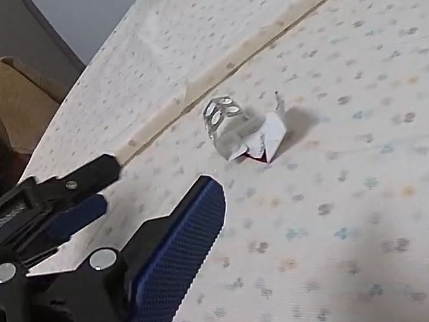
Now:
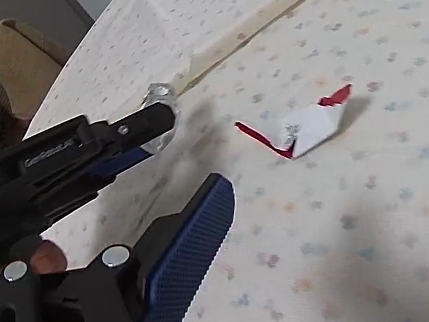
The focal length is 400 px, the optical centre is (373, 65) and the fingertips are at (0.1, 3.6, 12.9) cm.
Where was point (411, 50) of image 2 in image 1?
[375, 68]
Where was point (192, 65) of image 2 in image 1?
[188, 92]
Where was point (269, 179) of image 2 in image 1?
[258, 180]
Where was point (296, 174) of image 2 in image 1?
[280, 174]
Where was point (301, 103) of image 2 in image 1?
[284, 117]
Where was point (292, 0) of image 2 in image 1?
[273, 33]
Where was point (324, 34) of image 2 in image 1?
[301, 60]
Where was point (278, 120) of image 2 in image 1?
[265, 132]
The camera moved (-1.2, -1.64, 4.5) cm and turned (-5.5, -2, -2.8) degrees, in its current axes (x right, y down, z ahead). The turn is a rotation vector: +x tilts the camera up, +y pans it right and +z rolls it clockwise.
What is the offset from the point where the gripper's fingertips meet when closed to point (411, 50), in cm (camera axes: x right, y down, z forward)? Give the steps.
In image 1: (375, 68)
Lens distortion: small
Without the rotation = (375, 68) rotated by (5.5, 2, 2.8) degrees = (390, 30)
Shift in x = 390 − 411 = -21 px
Pixels from centre = 390 − 373 = 17 px
Depth = (focal length × move right − pixels from centre × move ahead) ÷ shift = (400 × (-1.2) − 17 × 4.5) ÷ (-21) = (-480 − 76.5) ÷ (-21) = -556.5 ÷ (-21) = 26.5 cm
Right of the camera = (x − centre x) × depth ÷ focal length = (411 − 373) × 26.5 ÷ 400 = 2.5 cm
Down from the camera = (y − centre y) × depth ÷ focal length = (50 − 65) × 26.5 ÷ 400 = -1.0 cm
Offset = (right, down, depth) − fingertips = (2.5, -1.0, 26.5) − (0.1, 3.6, 12.9) = (2.4, -4.6, 13.6) cm
Would the fingertips close on that exact spot? no
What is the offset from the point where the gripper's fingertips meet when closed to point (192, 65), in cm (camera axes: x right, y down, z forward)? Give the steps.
In image 1: (188, 92)
Lens distortion: too large to triangulate
Depth ≈ 31.1 cm
Right of the camera ≈ -15.2 cm
Down from the camera ≈ 0.1 cm
Offset = (right, down, depth) − fingertips = (-15.2, 0.1, 31.1) − (0.1, 3.6, 12.9) = (-15.3, -3.5, 18.2) cm
Would the fingertips close on that exact spot? no
